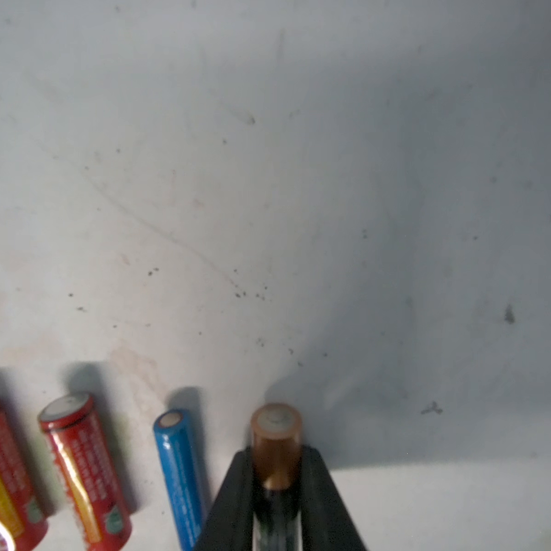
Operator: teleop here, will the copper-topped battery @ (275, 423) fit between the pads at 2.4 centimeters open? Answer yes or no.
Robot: Yes
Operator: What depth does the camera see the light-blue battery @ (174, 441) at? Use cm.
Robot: ~8.8 centimeters
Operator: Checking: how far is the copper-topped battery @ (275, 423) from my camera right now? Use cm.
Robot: ~8.5 centimeters
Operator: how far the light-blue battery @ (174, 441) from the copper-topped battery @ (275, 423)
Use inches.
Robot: ~1.2 inches
